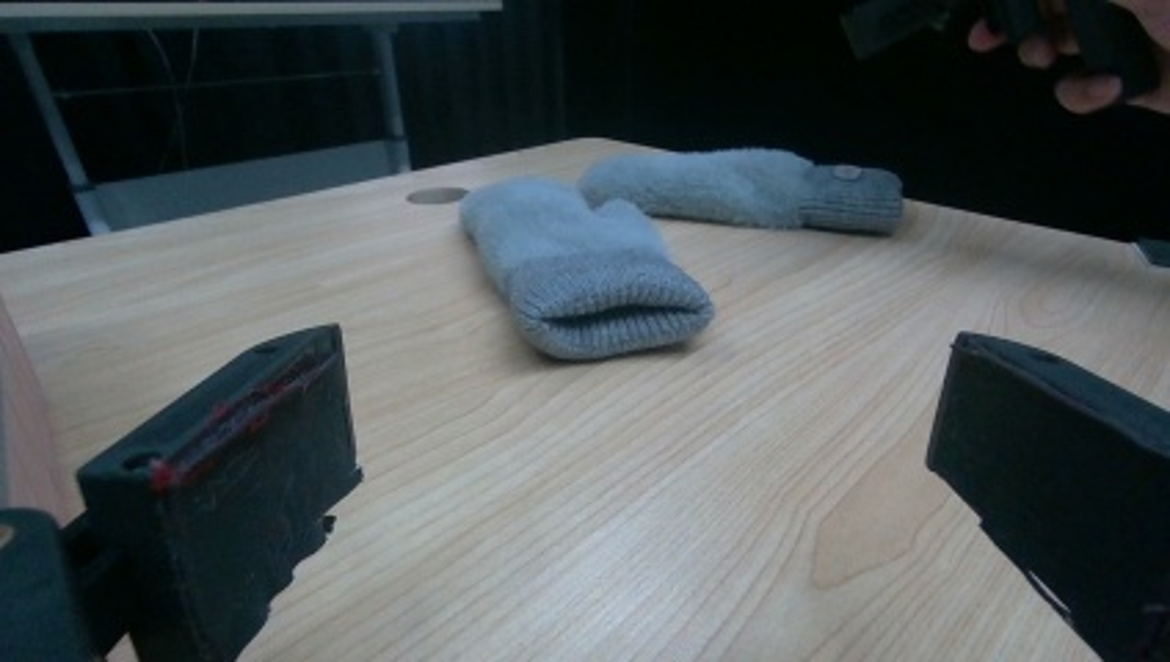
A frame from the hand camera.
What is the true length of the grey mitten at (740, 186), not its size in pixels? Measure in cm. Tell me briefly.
It's 20.9 cm long.
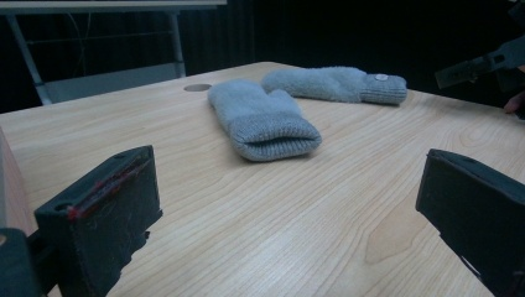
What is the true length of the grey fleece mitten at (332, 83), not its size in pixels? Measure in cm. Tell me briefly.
It's 20.8 cm long.
